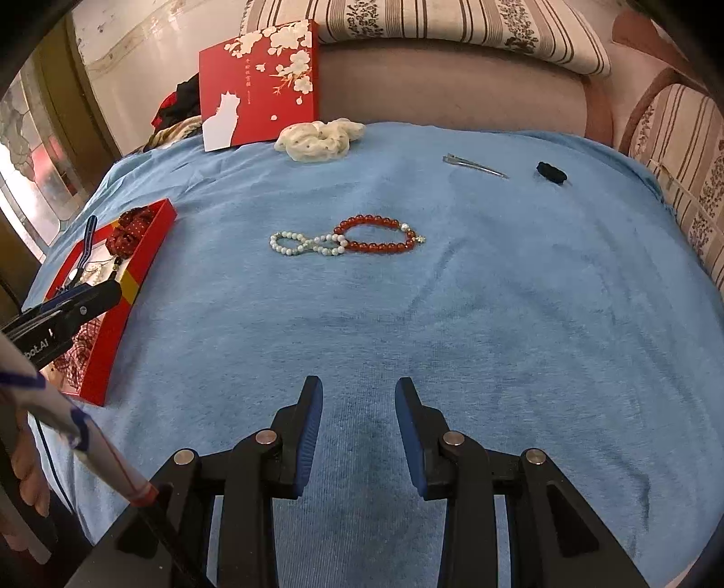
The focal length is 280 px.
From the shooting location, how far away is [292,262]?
227mm

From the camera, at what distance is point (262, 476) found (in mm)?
62

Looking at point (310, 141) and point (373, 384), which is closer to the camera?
point (373, 384)

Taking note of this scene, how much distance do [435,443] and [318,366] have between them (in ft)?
0.355

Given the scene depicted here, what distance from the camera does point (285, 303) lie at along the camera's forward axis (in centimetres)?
20.4

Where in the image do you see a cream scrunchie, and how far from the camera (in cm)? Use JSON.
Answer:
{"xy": [321, 135], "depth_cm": 33.0}

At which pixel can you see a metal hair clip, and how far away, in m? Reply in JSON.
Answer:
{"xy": [475, 164], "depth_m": 0.292}

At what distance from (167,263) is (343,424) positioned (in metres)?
0.249

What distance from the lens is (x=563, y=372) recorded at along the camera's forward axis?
0.147 metres

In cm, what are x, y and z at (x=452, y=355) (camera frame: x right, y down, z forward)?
(6.0, 2.8, 16.7)

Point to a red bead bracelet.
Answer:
[380,233]

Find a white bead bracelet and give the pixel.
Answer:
[307, 244]

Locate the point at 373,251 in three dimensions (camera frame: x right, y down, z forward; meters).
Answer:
(0.013, -0.049, 0.223)

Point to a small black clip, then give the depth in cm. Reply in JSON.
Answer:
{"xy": [551, 172], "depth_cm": 25.5}

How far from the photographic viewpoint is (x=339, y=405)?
0.512 feet

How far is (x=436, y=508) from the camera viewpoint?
4.52 inches

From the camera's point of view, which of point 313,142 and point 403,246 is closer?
point 403,246

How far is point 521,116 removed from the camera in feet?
1.190

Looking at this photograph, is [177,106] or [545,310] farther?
[177,106]

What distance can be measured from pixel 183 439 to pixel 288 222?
0.689 ft

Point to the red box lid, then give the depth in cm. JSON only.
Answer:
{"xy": [260, 81], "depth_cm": 33.3}

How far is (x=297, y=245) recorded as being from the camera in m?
0.237

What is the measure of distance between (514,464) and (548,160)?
438mm
